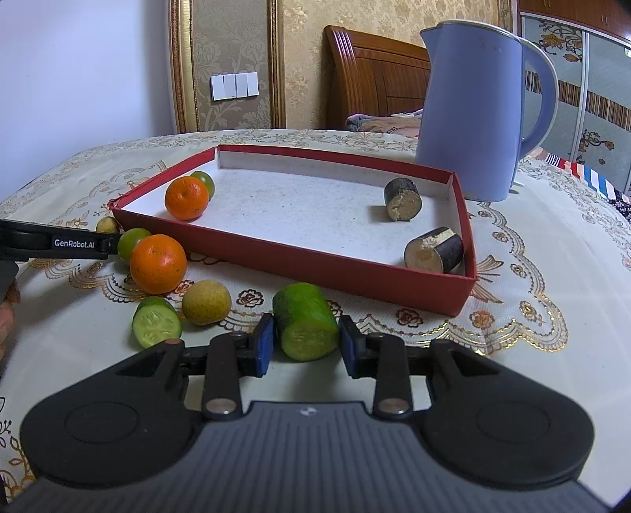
Operator: Estimate the distance from the camera to point [94, 295]. [mm] A rough figure will do.
Robot: 190 millimetres
Operator: I need to know which of point [321, 85] and point [452, 128] is farther from the camera.
Robot: point [321, 85]
Operator: So how far away from us is point [113, 68] in this picture? [mm] A rough figure will do.
Robot: 672 millimetres
Operator: Guess how far point [439, 113] is from the lens. [mm] A rough figure will do.
Robot: 322 millimetres
Operator: how far point [321, 85] from point [495, 264]
[mm] A rough figure will do.
Robot: 1152 millimetres
